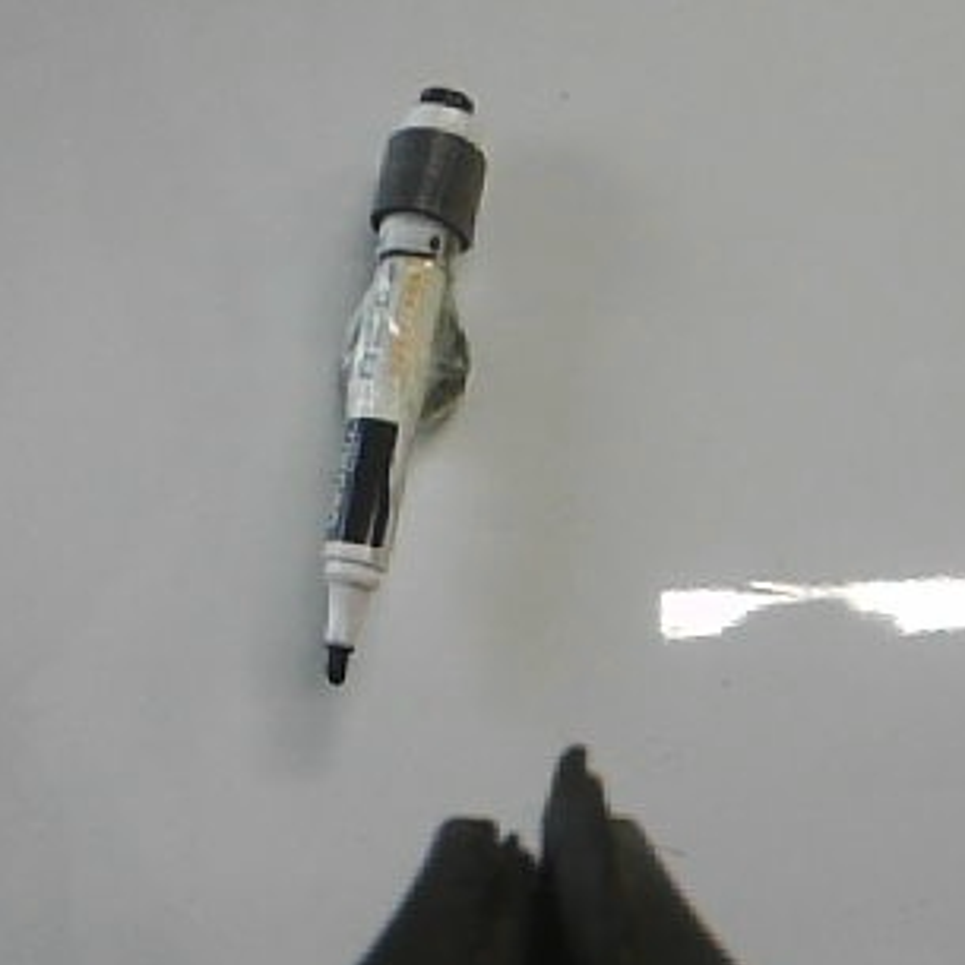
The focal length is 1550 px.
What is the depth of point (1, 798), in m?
0.361
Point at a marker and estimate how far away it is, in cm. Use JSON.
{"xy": [406, 343], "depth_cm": 34.8}
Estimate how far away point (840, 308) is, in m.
0.372
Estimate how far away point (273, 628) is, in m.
0.365
